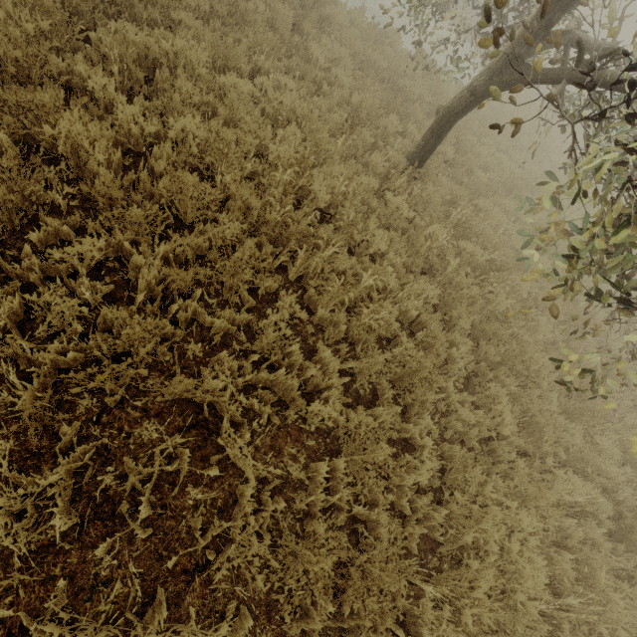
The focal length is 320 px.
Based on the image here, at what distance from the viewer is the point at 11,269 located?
2.76 metres

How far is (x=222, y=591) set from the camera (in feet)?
8.39

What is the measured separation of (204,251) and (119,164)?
4.64 feet

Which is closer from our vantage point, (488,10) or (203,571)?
(203,571)

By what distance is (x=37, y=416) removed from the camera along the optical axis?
242 centimetres

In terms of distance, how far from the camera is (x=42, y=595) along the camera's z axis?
83.9 inches

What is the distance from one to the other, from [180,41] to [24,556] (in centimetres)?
616

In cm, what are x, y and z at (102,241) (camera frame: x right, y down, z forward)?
(-205, -73, 302)

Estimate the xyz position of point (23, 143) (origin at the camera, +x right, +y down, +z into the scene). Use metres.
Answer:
(-3.27, -1.94, 3.53)

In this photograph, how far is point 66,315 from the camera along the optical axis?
9.01ft

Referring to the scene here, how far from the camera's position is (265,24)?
22.8 ft

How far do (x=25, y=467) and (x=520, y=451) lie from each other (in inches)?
233

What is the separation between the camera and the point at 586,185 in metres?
3.07

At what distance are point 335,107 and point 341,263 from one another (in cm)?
419

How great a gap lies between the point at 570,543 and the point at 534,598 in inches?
38.2

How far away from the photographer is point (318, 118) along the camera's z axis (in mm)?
6031

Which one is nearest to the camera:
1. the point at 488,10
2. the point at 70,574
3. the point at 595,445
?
the point at 70,574

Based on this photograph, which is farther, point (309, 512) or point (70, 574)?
point (309, 512)

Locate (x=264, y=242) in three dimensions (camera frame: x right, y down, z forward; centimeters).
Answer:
(-73, -102, 427)

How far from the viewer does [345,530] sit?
126 inches

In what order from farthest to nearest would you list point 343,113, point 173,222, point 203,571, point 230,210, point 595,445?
point 343,113, point 595,445, point 230,210, point 173,222, point 203,571

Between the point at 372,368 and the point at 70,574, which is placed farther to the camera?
the point at 372,368

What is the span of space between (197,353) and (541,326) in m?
5.97
